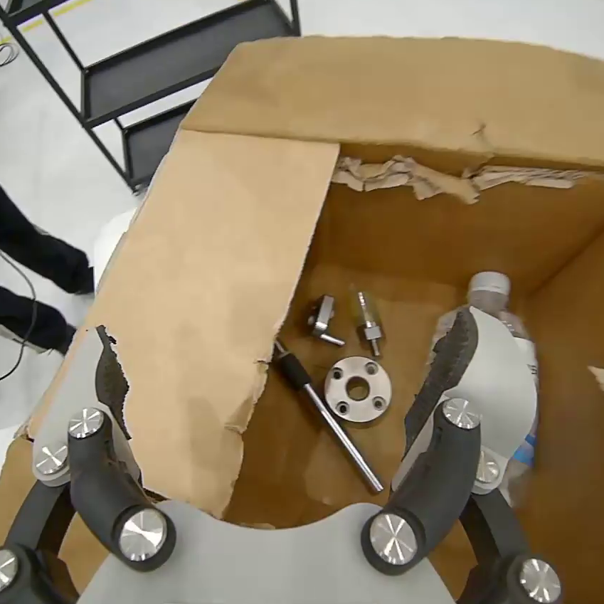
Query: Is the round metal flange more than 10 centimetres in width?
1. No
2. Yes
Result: 1.
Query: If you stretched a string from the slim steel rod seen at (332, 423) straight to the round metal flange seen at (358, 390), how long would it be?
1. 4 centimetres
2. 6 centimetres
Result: 1.
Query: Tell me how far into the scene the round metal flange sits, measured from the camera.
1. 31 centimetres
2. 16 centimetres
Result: 1.
